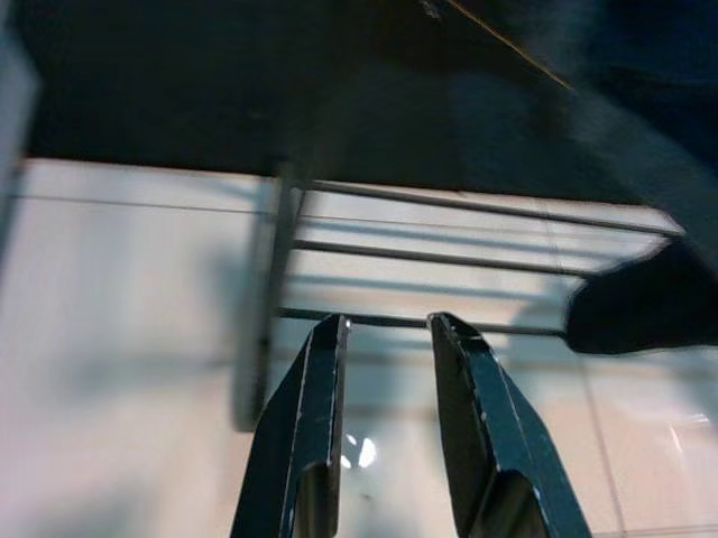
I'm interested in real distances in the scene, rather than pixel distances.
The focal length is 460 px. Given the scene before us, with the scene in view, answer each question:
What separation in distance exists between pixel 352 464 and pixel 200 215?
0.51m

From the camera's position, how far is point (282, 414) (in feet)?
0.25

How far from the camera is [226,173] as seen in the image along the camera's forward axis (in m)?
0.88

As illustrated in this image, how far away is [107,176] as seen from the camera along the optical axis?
84.5 cm

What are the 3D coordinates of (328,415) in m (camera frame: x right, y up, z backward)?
(-0.006, -0.023, -0.074)

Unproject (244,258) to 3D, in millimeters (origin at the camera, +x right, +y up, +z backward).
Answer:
(-216, 19, -827)

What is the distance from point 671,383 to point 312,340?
0.98 meters

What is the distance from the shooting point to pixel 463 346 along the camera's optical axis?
9.1 centimetres

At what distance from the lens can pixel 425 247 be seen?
85.9 centimetres

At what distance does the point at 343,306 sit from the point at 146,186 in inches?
17.04

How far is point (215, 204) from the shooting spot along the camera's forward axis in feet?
2.81

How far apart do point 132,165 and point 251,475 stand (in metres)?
0.92

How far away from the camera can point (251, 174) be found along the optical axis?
0.91 metres

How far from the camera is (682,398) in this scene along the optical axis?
0.85 metres

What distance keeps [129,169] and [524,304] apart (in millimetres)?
777

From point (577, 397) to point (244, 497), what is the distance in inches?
34.03

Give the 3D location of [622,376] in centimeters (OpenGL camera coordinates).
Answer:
(47.3, -19.7, -84.1)

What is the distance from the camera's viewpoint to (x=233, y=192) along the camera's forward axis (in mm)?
874
